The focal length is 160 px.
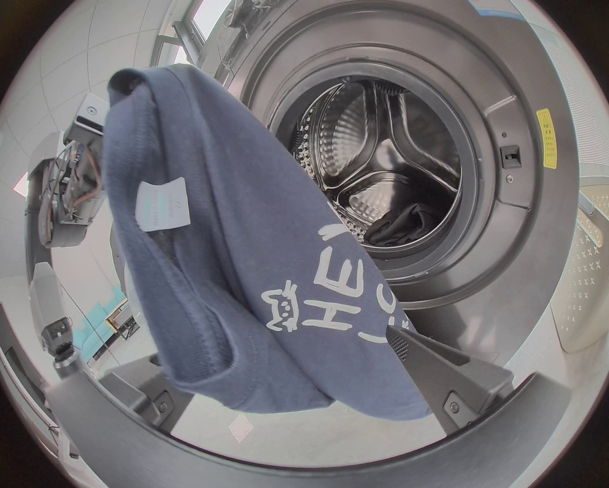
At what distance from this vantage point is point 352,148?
1.419 ft

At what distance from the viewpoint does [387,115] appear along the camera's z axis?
0.313 meters

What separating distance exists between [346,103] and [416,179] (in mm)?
283

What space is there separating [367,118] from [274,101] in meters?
0.290

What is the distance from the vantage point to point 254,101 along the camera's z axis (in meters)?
0.204

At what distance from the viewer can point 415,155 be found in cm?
33.4

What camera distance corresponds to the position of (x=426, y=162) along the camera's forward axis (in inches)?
13.00

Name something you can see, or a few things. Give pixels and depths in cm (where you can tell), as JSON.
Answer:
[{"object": "dark garment", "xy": [405, 225], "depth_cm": 27.4}, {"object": "washing machine", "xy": [527, 209]}, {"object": "navy T-shirt", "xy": [254, 254]}]

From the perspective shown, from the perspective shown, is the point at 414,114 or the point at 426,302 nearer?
the point at 426,302

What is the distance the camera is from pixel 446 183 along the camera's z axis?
1.075ft

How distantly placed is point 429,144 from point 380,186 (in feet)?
0.604

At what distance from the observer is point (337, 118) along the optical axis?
0.406m

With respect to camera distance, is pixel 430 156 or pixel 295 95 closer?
pixel 295 95

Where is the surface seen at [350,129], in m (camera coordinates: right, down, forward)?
(0.131, -0.326, 0.404)

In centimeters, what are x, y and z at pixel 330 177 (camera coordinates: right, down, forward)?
(8.5, -22.9, 54.2)

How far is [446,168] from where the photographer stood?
31.2cm

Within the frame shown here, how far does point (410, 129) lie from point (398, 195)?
18.7 centimetres

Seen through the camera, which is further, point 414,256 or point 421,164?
point 421,164
